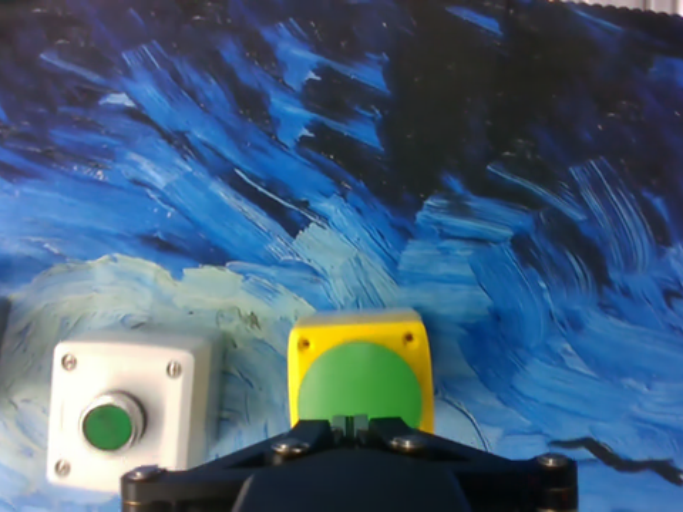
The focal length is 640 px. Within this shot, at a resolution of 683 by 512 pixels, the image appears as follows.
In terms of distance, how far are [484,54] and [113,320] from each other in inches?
10.86

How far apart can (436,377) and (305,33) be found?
223mm

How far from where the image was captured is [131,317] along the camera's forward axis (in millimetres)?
395

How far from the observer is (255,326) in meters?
0.393

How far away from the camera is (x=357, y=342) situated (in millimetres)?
308

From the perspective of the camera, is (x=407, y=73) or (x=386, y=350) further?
(x=407, y=73)

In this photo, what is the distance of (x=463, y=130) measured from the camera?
0.385 m

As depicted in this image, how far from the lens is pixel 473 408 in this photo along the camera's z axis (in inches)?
15.30

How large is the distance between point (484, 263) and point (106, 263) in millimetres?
229

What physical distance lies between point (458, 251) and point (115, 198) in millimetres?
210

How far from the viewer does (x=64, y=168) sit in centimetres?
39.5

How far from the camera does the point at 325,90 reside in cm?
38.8

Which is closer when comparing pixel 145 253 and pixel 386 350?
pixel 386 350

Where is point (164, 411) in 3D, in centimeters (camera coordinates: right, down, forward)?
(-8.7, 7.7, 32.2)

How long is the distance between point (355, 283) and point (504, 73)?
0.511ft

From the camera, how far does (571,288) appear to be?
38.5 centimetres

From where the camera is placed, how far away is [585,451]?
387 mm

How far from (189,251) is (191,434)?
113 millimetres

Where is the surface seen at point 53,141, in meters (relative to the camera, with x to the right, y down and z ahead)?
(-0.174, -0.069, 0.395)

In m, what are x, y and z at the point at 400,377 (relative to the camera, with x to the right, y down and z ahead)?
(0.028, 0.058, 0.305)
